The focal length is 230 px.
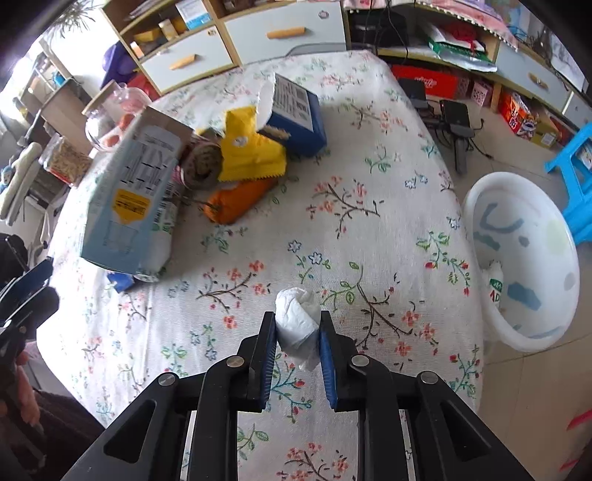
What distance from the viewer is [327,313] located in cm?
11.2

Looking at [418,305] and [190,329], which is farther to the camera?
[190,329]

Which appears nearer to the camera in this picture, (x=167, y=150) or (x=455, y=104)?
(x=167, y=150)

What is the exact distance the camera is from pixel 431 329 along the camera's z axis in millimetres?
124

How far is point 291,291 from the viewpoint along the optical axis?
115mm

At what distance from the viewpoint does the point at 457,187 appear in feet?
1.573

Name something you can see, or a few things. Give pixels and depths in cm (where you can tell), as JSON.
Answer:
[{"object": "small bottle", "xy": [494, 287]}, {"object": "crumpled white tissue", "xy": [298, 326], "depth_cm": 10.3}, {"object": "white basin", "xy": [525, 259]}, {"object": "yellow packet", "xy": [252, 148], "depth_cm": 18.8}, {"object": "orange wrapper", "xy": [241, 202], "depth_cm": 17.4}]

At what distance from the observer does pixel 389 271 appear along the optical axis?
143 mm

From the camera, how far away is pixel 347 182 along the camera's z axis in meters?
0.173

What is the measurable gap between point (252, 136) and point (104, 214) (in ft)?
0.513

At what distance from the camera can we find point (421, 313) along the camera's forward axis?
12.9 cm

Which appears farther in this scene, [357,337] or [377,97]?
[377,97]

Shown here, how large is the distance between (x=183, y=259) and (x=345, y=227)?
0.138 metres

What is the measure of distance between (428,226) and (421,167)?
6.0 cm

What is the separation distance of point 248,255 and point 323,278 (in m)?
0.059

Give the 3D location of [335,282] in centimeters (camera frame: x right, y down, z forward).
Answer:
(2.5, 1.4, 14.9)

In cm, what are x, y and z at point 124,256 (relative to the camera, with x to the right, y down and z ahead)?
(-12.0, -0.3, 12.5)

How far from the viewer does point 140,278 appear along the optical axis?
0.165 meters
